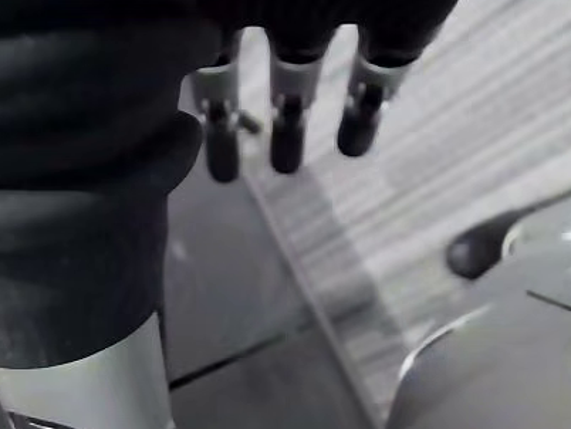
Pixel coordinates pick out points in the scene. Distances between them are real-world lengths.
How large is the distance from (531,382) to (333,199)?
1.730 ft

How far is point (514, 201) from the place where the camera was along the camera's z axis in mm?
540

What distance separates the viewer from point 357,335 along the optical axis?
2.083ft

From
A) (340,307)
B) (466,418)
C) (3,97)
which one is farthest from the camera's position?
(340,307)

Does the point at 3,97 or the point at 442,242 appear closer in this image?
the point at 3,97

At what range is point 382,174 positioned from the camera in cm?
61.4

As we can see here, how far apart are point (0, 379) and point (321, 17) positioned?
8.4cm

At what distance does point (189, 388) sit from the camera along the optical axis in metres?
0.245

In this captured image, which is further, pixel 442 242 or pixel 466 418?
pixel 442 242

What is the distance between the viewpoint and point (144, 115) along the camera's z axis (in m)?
0.056

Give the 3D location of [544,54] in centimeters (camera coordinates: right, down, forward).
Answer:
(31.3, -19.4, 52.4)

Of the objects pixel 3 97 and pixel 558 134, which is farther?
pixel 558 134

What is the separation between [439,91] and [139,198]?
23.19 inches

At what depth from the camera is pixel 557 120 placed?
0.519m

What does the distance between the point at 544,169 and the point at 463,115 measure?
0.118m

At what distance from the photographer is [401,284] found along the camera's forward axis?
60.3 cm

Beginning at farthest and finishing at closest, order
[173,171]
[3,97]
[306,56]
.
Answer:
[306,56]
[173,171]
[3,97]

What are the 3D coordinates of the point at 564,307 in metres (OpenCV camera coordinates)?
(0.102, 0.034, 0.158)

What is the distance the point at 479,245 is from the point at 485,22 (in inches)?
11.27

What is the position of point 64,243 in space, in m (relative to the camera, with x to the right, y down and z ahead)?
(-0.029, 0.004, 0.056)

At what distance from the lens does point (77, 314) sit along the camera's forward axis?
64 millimetres

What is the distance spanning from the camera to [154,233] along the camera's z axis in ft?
0.221
